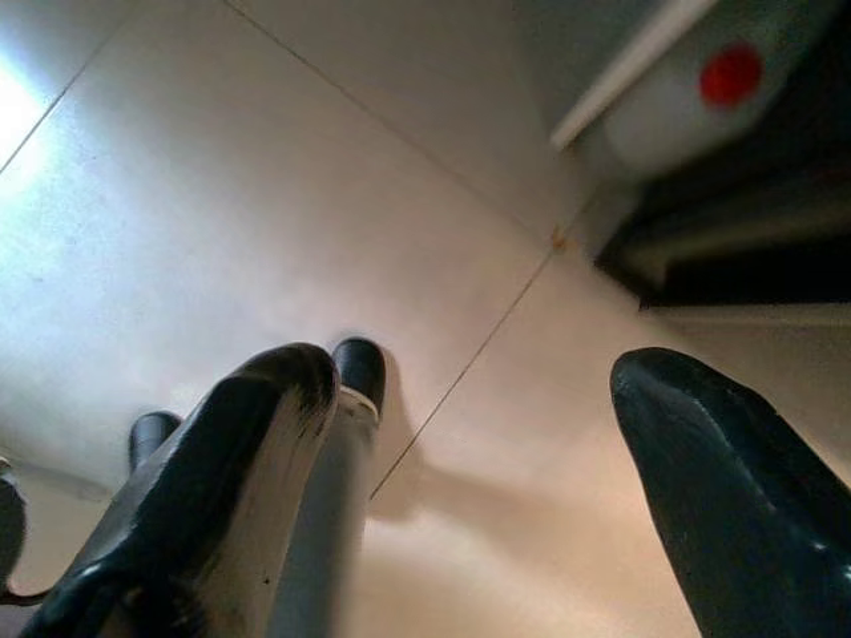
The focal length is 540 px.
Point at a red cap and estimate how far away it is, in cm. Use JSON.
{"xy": [731, 73], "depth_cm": 43.9}
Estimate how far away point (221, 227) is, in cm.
63.8
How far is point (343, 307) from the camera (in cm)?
65.3
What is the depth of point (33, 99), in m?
0.62
